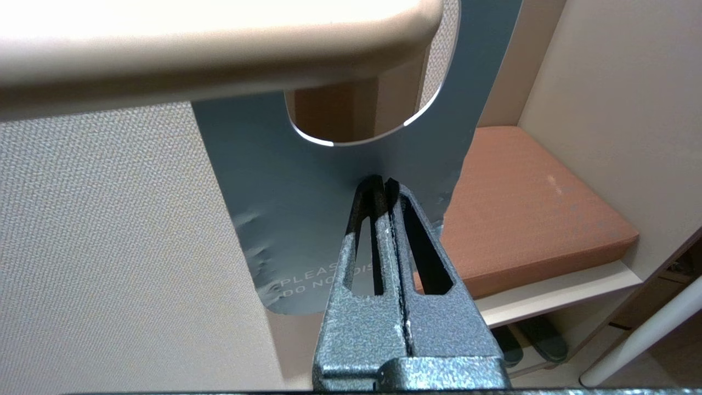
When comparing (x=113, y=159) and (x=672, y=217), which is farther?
(x=672, y=217)

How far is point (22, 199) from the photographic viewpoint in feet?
0.486

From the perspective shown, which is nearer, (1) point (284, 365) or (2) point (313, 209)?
(2) point (313, 209)

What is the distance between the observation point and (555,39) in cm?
86.6

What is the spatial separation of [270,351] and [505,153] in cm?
80.9

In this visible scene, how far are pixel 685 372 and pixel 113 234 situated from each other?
4.902 ft

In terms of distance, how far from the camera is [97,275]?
186 mm

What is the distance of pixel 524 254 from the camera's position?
2.200 ft

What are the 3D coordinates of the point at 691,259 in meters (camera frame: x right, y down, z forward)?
(0.895, 0.149, 0.925)

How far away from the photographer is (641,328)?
0.812 metres

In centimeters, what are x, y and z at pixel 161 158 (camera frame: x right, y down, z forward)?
(-8.3, -1.9, 15.6)

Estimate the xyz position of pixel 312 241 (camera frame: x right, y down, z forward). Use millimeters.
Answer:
(-16, 16, 148)

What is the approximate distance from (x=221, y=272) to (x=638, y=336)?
39.16 inches

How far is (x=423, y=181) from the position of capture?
5.61 inches

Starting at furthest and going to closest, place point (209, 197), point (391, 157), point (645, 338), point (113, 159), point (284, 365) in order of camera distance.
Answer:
point (645, 338), point (284, 365), point (209, 197), point (113, 159), point (391, 157)

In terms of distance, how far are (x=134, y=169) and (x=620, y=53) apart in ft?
2.983

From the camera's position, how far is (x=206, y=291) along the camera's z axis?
0.726 ft

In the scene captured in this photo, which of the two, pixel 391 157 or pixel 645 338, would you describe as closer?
pixel 391 157

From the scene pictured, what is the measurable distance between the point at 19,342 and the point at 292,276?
169 mm

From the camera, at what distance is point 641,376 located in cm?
103.1

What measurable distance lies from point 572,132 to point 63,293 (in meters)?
0.994

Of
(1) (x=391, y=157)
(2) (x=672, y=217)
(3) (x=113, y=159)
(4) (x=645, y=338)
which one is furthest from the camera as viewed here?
(4) (x=645, y=338)

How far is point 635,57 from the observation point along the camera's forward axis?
2.276 ft
